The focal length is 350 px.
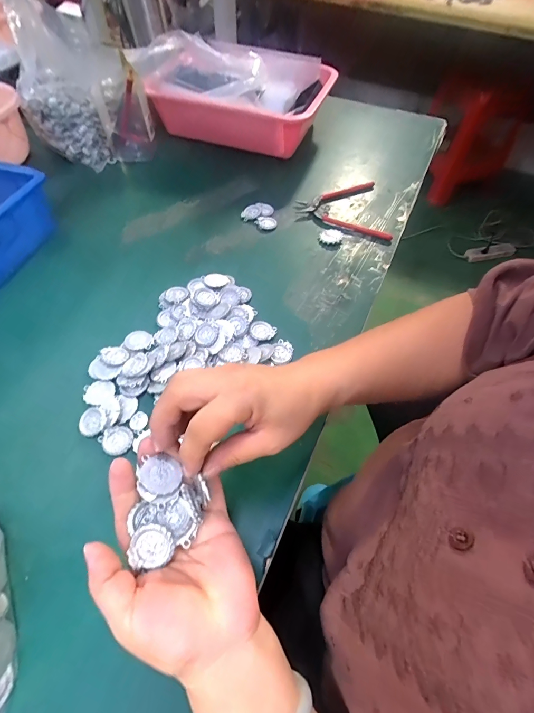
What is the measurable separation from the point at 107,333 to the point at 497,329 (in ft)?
1.343

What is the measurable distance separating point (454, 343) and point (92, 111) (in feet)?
2.075

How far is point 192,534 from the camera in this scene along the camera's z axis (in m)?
0.240

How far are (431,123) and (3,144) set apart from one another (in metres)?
0.757

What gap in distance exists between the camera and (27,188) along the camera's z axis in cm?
44.5

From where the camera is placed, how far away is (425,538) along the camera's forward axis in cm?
20.5

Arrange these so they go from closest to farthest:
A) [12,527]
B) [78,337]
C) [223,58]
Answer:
[12,527], [78,337], [223,58]

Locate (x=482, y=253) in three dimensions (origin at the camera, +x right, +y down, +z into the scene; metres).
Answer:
(1.027, -0.493, 1.660)

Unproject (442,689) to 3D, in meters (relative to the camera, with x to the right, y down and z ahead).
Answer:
(0.078, 0.147, 0.154)

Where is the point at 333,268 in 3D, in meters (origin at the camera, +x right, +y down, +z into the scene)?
(0.089, -0.118, 0.467)

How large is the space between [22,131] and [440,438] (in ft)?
2.366

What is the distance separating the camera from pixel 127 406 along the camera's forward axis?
1.141 feet

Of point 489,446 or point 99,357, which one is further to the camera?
point 99,357

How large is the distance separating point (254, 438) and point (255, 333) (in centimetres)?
17.7

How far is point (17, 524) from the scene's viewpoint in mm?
293

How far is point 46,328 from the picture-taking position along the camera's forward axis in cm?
42.5

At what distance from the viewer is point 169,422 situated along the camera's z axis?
23.7 centimetres

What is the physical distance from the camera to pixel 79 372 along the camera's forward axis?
0.386 m

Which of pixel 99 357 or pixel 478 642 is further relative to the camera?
pixel 99 357

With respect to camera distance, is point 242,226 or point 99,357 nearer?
point 99,357

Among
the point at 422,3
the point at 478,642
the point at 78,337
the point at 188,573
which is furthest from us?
the point at 422,3

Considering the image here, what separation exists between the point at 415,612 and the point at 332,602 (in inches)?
3.61

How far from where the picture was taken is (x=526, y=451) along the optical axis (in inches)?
7.54
